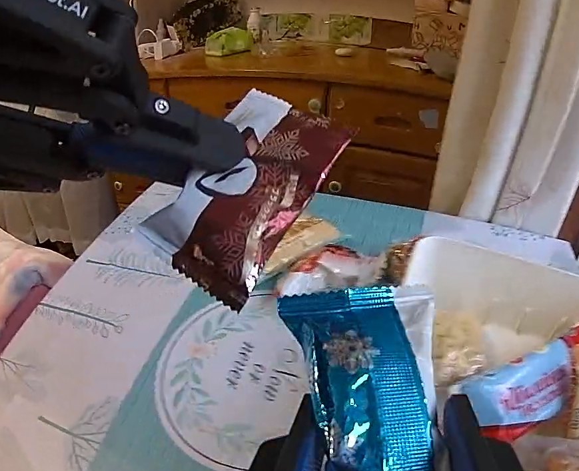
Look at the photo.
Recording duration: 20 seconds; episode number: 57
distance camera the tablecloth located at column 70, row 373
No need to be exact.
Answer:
14 inches
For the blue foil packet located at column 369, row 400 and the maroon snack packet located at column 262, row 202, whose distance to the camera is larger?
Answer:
The maroon snack packet
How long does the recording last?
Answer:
The recording lasts 20 seconds.
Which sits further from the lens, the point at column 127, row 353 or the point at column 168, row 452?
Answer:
The point at column 127, row 353
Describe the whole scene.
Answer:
Several shiny packets are on and above a table covered with a patterned cloth, and a white container on the right holds more items. Dark gripper parts come in from the upper left and the bottom. A wooden cabinet with drawers stands in the background, with some things on top of it.
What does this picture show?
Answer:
A dark gripper reaches over a table where shiny packets lie near a white container.
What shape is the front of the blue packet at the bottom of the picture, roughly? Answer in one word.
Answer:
Rectangular
